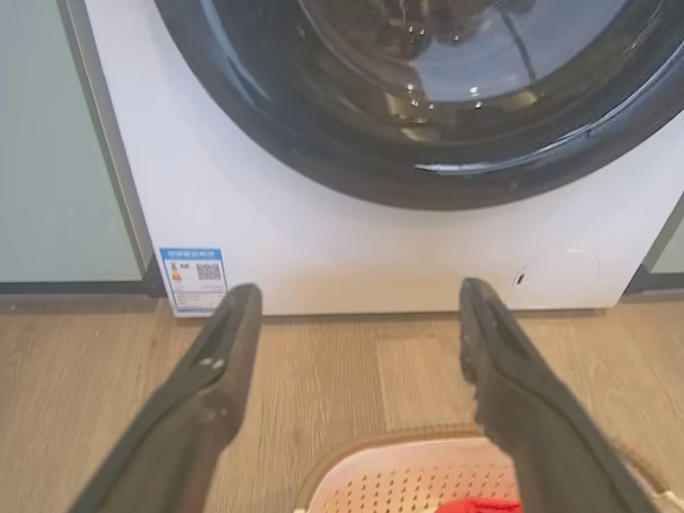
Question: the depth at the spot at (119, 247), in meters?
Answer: 0.590 meters

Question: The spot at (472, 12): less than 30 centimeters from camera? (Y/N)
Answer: N

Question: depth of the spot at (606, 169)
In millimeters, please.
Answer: 518 millimeters

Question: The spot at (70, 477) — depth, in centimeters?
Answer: 54.6 centimeters

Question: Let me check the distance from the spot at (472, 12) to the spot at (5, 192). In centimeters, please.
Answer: 49.5 centimeters

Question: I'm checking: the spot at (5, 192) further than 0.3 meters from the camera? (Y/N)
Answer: Y

